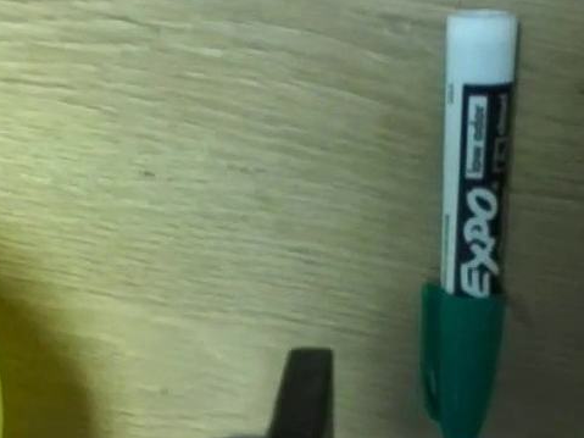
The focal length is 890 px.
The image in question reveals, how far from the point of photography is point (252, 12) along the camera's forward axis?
10.13 inches

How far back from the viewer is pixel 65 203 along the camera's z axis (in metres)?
0.288

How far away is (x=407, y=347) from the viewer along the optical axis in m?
0.276

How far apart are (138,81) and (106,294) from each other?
0.070 metres

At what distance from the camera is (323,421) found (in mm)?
135

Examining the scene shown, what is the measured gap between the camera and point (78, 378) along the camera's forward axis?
0.306m

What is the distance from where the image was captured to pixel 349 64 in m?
0.255

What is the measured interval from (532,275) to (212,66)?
111mm

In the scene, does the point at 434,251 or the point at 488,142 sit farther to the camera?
the point at 434,251

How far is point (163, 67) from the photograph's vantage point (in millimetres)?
268

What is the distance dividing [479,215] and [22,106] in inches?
5.52

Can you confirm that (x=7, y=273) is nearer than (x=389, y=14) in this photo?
No

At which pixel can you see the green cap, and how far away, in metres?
(466,355), 0.260 metres

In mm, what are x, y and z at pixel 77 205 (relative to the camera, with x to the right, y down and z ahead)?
(-66, -4, 287)

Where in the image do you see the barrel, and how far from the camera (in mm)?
[478, 161], 239 mm

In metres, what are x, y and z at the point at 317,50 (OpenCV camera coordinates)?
(0.008, -0.047, 0.256)

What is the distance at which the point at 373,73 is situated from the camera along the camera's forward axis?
0.254 metres

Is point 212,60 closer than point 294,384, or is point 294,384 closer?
point 294,384
